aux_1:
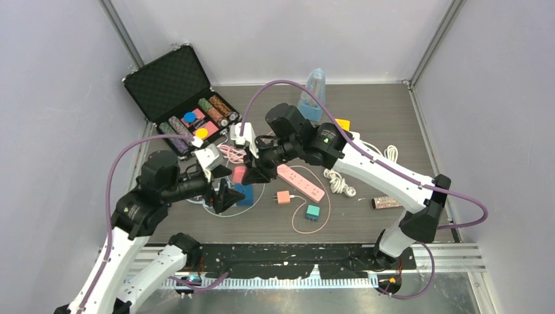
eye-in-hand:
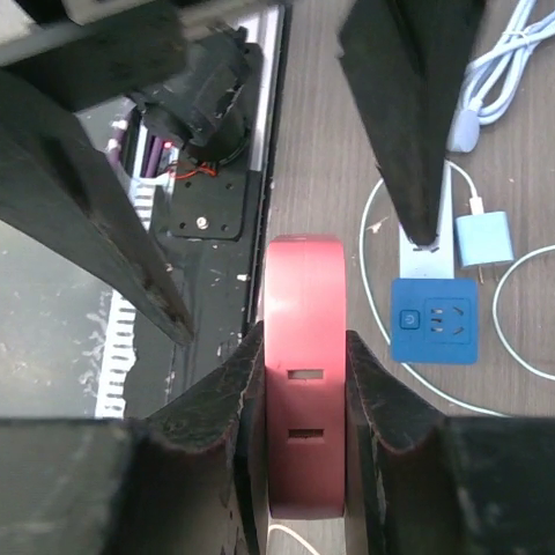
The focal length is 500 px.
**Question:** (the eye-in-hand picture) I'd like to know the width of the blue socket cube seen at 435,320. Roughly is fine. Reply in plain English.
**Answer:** The width across the blue socket cube seen at 435,320 works out to 6 cm.

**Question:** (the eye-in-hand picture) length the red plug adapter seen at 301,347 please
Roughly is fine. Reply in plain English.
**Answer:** The maximum extent of the red plug adapter seen at 301,347 is roughly 6 cm.

